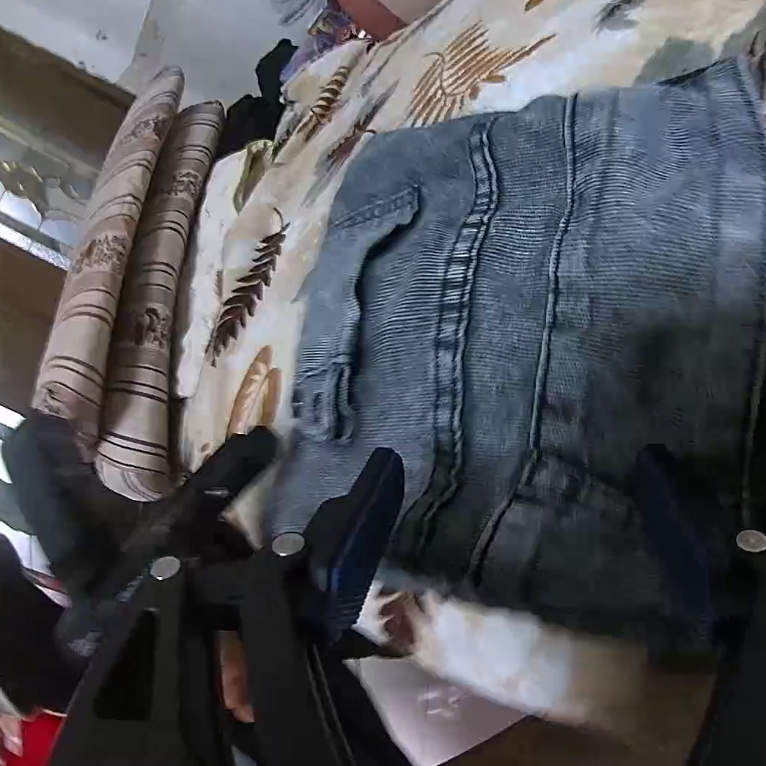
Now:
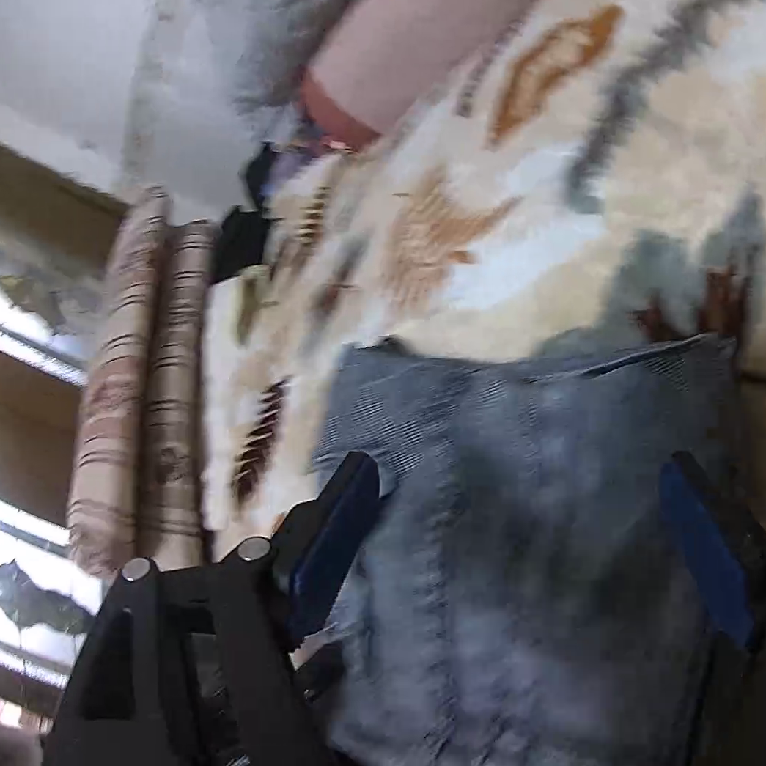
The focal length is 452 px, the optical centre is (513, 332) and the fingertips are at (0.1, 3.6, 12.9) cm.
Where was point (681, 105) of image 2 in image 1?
out of view
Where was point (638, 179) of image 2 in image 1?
[669, 8]
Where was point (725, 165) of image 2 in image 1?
out of view
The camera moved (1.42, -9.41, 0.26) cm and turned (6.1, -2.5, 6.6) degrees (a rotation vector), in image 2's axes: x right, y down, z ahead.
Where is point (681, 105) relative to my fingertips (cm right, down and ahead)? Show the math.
Match in image 1: out of view, so can't triangulate
Depth by eye ~ 19.3 cm
Right of the camera ~ 8.3 cm
Down from the camera ~ -11.3 cm
From the fingertips = (right, down, depth) - fingertips = (8.3, -11.3, 19.3) - (0.1, 3.6, 12.9) = (8.2, -14.9, 6.4) cm
Would the fingertips close on that exact spot? no
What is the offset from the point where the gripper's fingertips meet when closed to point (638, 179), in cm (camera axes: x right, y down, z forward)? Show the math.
Match in image 1: (669, 8)
Lens distortion: too large to triangulate
Depth by eye ~ 20.5 cm
Right of the camera ~ 6.0 cm
Down from the camera ~ -7.4 cm
From the fingertips = (right, down, depth) - fingertips = (6.0, -7.4, 20.5) - (0.1, 3.6, 12.9) = (5.9, -11.0, 7.6) cm
Would the fingertips close on that exact spot? no
